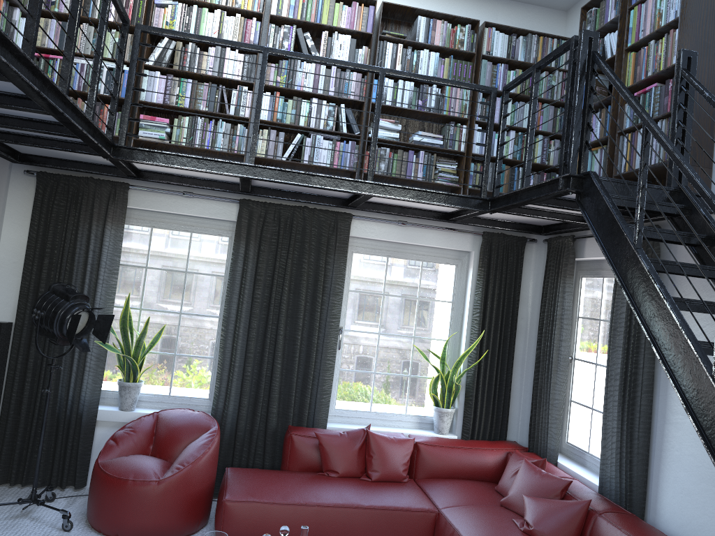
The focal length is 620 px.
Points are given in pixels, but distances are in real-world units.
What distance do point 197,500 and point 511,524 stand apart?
2.05m

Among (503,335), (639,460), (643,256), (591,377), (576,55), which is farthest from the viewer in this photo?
(503,335)

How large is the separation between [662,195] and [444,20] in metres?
2.68

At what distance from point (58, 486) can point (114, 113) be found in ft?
9.49

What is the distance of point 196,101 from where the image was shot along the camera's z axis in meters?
4.84

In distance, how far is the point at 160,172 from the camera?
4.93 meters

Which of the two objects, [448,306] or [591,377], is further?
[448,306]

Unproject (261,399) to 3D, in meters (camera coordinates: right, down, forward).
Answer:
(-0.77, 1.25, 4.94)

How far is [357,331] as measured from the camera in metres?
5.36

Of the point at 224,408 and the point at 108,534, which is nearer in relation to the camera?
the point at 108,534

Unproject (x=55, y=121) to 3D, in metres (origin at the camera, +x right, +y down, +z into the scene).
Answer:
(-1.70, -0.68, 3.49)

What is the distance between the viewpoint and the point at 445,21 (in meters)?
5.23

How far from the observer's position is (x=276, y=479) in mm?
4344

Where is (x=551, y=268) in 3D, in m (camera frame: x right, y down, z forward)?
(1.62, 0.21, 5.16)

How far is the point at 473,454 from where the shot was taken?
4938mm

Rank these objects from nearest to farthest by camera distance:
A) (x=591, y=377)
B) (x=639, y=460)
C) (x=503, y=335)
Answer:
1. (x=639, y=460)
2. (x=591, y=377)
3. (x=503, y=335)

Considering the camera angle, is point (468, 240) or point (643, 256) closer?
point (643, 256)

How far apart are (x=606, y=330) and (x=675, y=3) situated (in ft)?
7.68

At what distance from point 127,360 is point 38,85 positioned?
274 centimetres

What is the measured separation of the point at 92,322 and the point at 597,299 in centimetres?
377

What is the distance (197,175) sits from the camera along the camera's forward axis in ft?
16.0

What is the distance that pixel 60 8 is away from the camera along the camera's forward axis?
185 inches

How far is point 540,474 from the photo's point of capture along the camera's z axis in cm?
421
